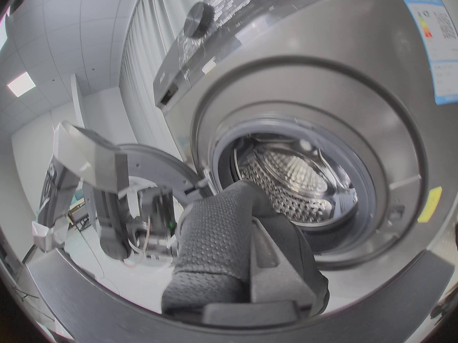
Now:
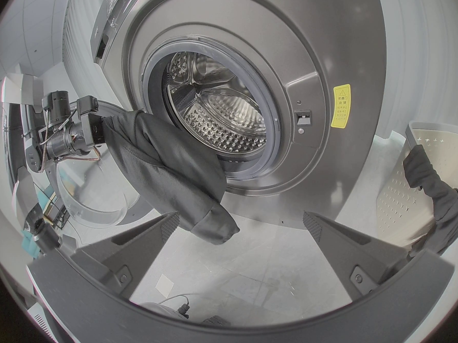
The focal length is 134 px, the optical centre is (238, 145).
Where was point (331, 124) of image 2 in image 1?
[418, 219]
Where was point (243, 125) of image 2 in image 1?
[301, 186]
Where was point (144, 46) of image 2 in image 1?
[225, 110]
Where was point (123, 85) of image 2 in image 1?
[189, 140]
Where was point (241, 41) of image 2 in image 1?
[357, 137]
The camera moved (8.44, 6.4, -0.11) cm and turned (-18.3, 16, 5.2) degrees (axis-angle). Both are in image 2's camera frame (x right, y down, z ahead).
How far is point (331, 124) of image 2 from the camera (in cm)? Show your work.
Match in image 1: (418, 219)
Lens distortion: too large to triangulate
Depth ≈ 14.7 cm
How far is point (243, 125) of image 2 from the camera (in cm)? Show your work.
Match in image 1: (301, 186)
Lens distortion: too large to triangulate
Depth ≈ 58.7 cm
